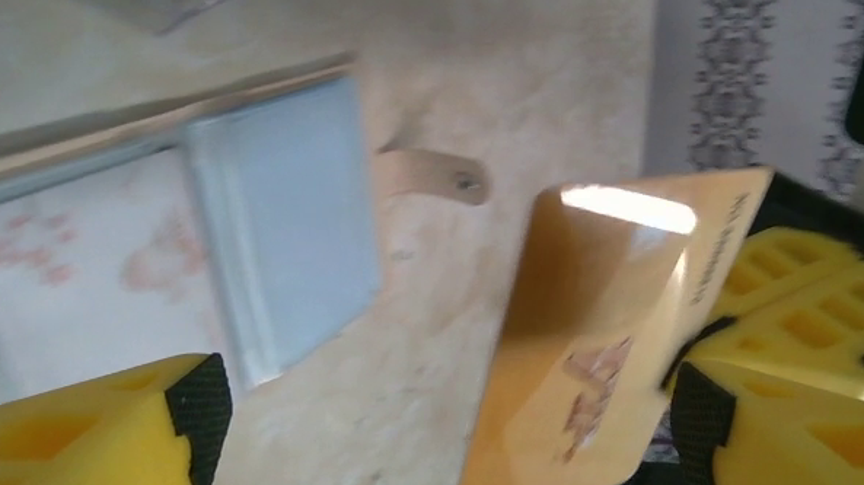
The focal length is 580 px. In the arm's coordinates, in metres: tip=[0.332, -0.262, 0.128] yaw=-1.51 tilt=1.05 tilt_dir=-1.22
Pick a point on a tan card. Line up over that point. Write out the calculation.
Tan card: at (609, 332)
Spot straight below the gripper: (103, 265)
Gap right in the image ≈ 0.024 m
Gap up in the image ≈ 0.004 m
Image right, in the arm's axes = (cos(yaw), sin(yaw)) = (cos(-1.51), sin(-1.51)) = (0.061, -0.998)
Image up, in the arm's axes = (-sin(yaw), cos(yaw)) = (0.998, 0.061)
Move = gap right * image right + gap up * image up = 0.024 * (0.061, -0.998) + 0.004 * (0.998, 0.061) = (0.005, -0.024) m
New position = tip + move = (0.332, -0.262) + (0.005, -0.024) = (0.337, -0.286) m
Distance to move = sqrt(0.005^2 + (-0.024)^2) = 0.025 m
Already lined up (within 0.02 m)? 0.025 >= 0.02, so no
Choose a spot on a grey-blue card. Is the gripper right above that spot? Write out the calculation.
Grey-blue card: at (283, 232)
Spot straight below the gripper: (103, 265)
Gap right in the image ≈ 0.059 m
Gap up in the image ≈ -0.006 m (as if seen from straight overhead; perspective puts the point's pixel above the landing spot)
Image right, in the arm's axes = (cos(yaw), sin(yaw)) = (cos(-1.51), sin(-1.51)) = (0.061, -0.998)
Image up, in the arm's axes = (-sin(yaw), cos(yaw)) = (0.998, 0.061)
Move = gap right * image right + gap up * image up = 0.059 * (0.061, -0.998) + (-0.006) * (0.998, 0.061) = (-0.002, -0.059) m
New position = tip + move = (0.332, -0.262) + (-0.002, -0.059) = (0.330, -0.321) m
Distance to move = sqrt((-0.002)^2 + (-0.059)^2) = 0.059 m
Lined up (within 0.02 m)? 0.059 >= 0.02, so no
